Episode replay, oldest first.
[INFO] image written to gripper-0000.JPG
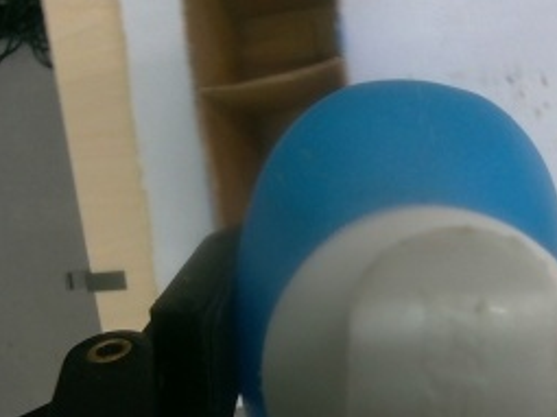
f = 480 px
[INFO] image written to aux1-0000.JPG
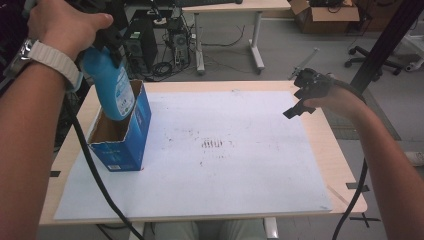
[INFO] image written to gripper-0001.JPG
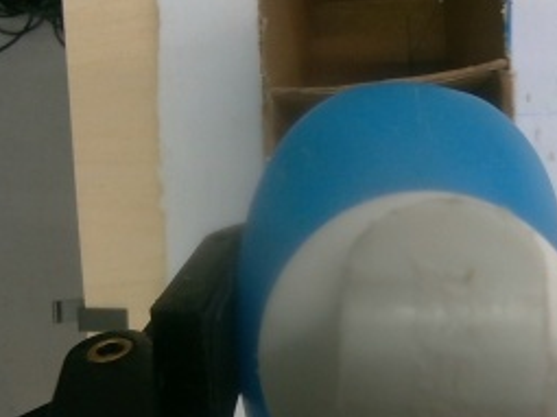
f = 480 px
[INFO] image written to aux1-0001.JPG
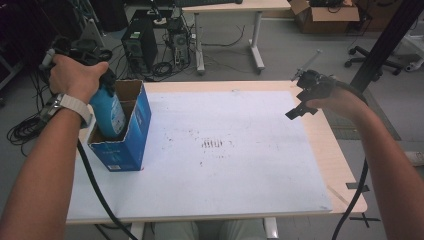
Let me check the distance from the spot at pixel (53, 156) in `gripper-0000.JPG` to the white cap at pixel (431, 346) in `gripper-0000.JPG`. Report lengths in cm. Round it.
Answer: 136
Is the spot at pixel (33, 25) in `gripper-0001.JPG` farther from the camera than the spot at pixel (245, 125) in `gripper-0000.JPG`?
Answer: yep
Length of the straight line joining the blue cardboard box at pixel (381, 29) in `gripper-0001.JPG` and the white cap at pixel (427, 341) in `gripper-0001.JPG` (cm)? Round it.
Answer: 33
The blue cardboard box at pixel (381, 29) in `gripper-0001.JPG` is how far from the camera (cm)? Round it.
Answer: 34
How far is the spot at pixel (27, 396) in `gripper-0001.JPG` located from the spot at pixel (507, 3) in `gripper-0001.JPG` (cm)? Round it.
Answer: 135
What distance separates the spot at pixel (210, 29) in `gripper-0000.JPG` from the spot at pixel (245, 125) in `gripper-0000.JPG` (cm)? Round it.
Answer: 8
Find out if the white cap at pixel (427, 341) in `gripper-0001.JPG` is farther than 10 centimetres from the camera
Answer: nope
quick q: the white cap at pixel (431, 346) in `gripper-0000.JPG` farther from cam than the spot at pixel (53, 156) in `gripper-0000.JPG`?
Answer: nope
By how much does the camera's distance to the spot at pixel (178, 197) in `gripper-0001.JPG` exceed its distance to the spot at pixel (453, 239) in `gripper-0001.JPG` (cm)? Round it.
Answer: 33
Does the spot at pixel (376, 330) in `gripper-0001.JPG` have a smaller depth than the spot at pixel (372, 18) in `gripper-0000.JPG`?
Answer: yep
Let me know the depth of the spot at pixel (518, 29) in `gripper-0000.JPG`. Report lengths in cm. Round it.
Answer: 42
